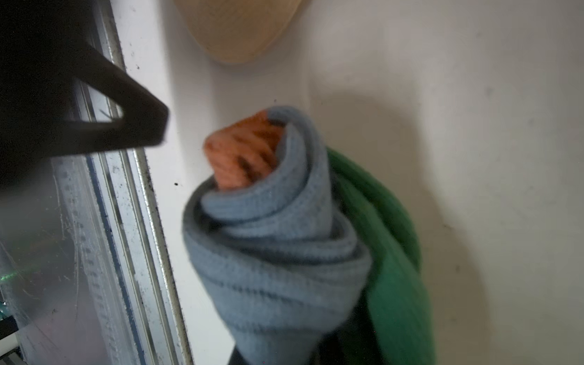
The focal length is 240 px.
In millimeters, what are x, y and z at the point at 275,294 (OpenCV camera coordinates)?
(-4, 23, 53)

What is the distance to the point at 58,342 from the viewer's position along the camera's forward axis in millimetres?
322

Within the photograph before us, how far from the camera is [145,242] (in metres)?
0.170

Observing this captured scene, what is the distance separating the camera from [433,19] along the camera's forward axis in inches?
2.74

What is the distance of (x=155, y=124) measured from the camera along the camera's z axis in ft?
0.290

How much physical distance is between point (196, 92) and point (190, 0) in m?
0.037

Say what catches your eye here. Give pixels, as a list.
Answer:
- orange cuff (242,149)
- grey-blue sock (278,255)

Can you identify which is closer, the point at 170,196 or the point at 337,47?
the point at 337,47

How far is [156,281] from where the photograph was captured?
6.87 inches

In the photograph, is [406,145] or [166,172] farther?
[166,172]

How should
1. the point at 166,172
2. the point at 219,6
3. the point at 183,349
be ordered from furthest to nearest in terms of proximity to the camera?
the point at 183,349 > the point at 166,172 > the point at 219,6

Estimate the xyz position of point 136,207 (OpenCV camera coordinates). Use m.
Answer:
(-0.112, 0.017, 0.167)

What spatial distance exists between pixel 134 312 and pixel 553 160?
0.879 feet

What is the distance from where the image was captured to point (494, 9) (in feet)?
0.209

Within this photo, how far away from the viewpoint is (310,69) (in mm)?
89

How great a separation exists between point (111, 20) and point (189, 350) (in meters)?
0.219

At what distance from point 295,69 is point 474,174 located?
6.9 cm

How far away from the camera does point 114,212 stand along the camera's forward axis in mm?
181
